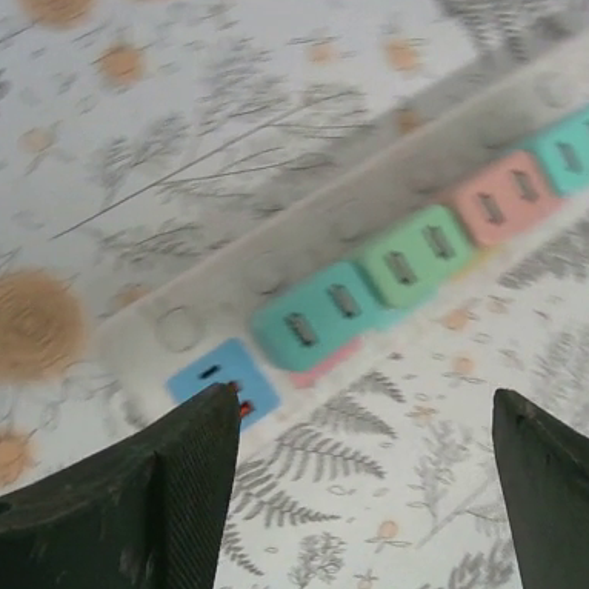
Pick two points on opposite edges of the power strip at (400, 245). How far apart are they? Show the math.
Actual size ≈ 7.5 cm
Opposite edges: (352, 169), (442, 312)
Size in the image = √((442 − 352)² + (312 − 169)²) = 169 px
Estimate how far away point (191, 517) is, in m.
0.109
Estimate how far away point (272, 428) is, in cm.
27.7
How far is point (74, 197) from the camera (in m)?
0.257
